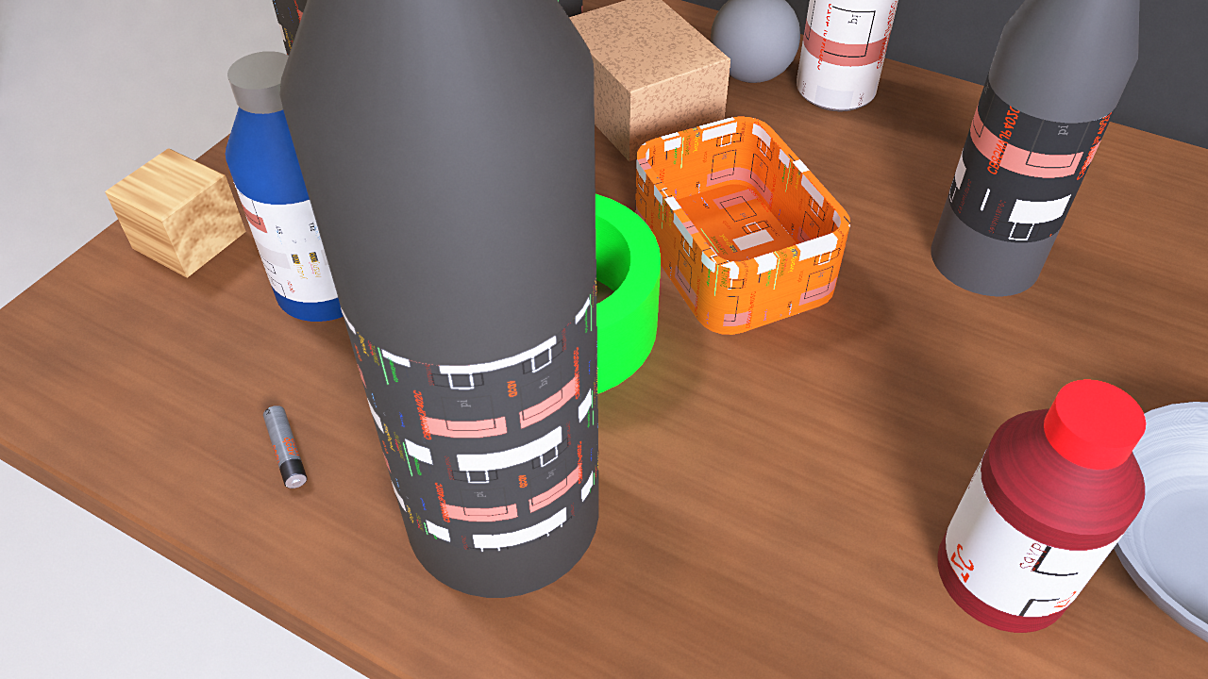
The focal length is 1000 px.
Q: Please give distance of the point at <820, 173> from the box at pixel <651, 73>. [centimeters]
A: 12
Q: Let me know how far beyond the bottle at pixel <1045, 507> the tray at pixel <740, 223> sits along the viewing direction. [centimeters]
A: 22
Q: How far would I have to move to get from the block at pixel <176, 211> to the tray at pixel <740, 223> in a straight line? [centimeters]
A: 31
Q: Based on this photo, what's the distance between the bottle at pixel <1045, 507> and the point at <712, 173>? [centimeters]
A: 30
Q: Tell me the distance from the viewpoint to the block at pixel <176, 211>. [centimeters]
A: 53
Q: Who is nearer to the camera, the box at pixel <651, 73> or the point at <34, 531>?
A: box at pixel <651, 73>
